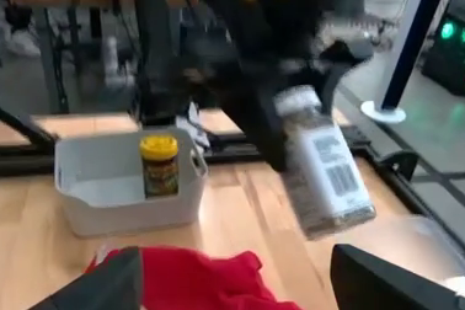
**Sideways and up-down adjustment to point the claw at the white cap seen at (299, 99)? Use a full sentence.**
Centering the claw on the white cap seen at (299, 99) means moving it 6.4 cm right and 2.2 cm up.

**How far to the left or right of where the gripper is pointing is the yellow jar? Use a full sentence.**
The TCP must translate sideways to align with the yellow jar, by 6.3 cm left.

**I want to know how far the white cap seen at (299, 99) is from the camera. Use a full sentence.**
The estimated depth of the white cap seen at (299, 99) from the camera is 29.4 cm.

